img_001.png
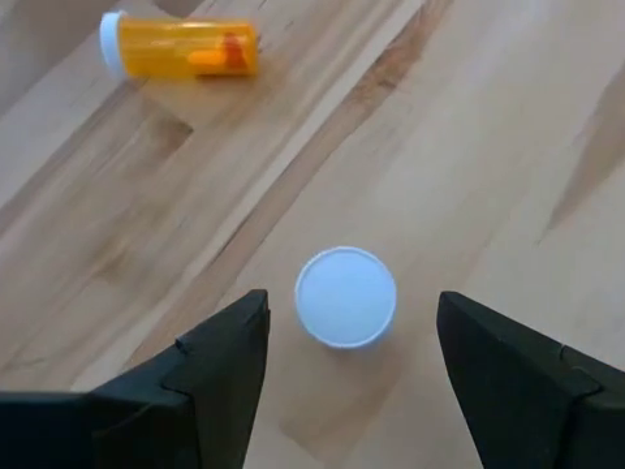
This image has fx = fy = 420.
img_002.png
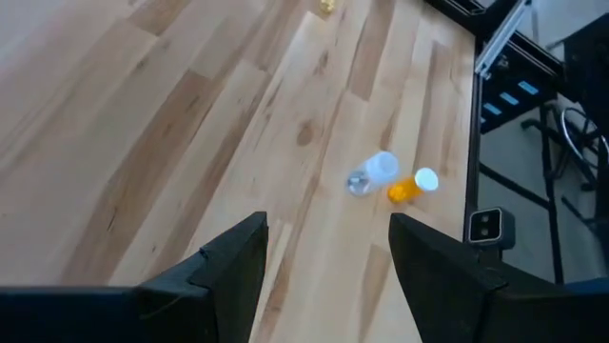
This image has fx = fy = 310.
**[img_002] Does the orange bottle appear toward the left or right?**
Right

